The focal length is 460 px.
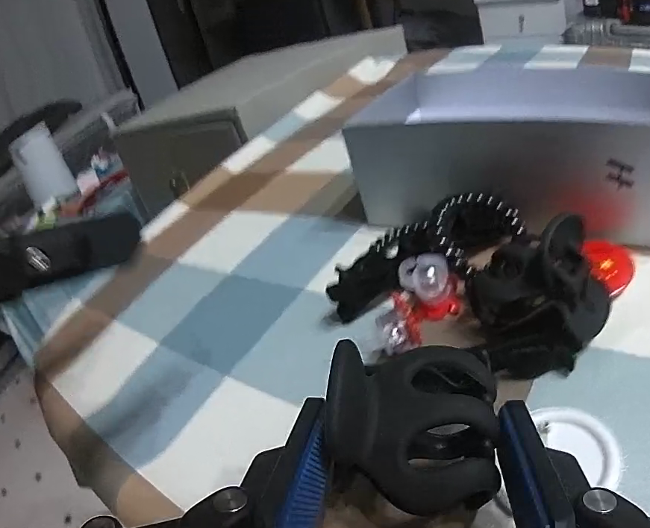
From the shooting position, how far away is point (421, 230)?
0.667 ft

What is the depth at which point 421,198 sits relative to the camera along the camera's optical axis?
0.778 ft

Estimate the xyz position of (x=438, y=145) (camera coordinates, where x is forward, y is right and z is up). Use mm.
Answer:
(212, 53, 58)

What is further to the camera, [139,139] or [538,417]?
[139,139]

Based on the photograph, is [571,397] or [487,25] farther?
[487,25]

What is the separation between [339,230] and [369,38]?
47.6cm

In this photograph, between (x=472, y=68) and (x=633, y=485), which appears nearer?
(x=633, y=485)

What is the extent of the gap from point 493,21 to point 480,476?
1819 mm

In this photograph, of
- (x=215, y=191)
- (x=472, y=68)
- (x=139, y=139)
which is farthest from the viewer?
(x=139, y=139)

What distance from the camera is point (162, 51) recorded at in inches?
105.85

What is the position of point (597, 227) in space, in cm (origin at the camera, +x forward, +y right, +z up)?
(18.8, 12.6, 1.9)

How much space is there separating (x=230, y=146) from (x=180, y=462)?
422 mm

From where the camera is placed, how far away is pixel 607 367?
14.0 cm

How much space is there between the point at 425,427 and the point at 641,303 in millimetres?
123

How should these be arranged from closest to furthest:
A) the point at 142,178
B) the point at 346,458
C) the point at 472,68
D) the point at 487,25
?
the point at 346,458 → the point at 472,68 → the point at 142,178 → the point at 487,25

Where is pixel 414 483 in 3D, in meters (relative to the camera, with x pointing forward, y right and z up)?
(0.091, 0.018, -0.048)

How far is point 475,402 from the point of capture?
0.332 ft

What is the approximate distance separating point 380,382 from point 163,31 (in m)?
3.10

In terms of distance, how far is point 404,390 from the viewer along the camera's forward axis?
106 millimetres

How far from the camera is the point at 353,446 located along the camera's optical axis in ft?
0.32

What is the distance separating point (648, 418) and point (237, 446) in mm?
153

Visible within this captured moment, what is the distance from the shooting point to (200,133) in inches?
21.96

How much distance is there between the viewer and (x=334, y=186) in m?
0.33
